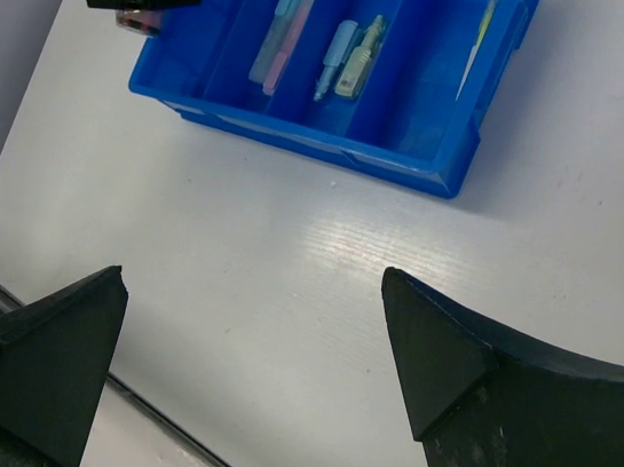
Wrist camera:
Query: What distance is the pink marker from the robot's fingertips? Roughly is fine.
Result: 38 centimetres
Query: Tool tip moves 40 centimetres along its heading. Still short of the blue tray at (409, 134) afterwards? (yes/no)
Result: No
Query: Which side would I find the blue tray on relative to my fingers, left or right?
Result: Right
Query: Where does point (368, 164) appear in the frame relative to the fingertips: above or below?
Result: Above
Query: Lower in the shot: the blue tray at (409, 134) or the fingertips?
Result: The fingertips
